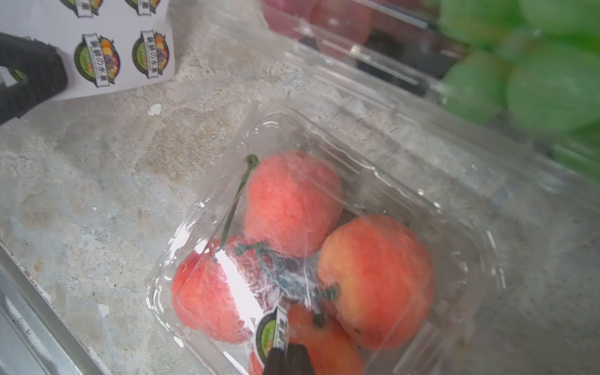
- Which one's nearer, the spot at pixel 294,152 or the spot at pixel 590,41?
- the spot at pixel 590,41
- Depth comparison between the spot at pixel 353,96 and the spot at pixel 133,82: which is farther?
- the spot at pixel 133,82
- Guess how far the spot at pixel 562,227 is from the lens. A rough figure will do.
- roughly 5 inches
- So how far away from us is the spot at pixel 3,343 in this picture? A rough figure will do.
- roughly 7 inches
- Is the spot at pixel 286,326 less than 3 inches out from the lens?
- no
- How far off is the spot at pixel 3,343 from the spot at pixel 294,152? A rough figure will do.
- roughly 9 inches
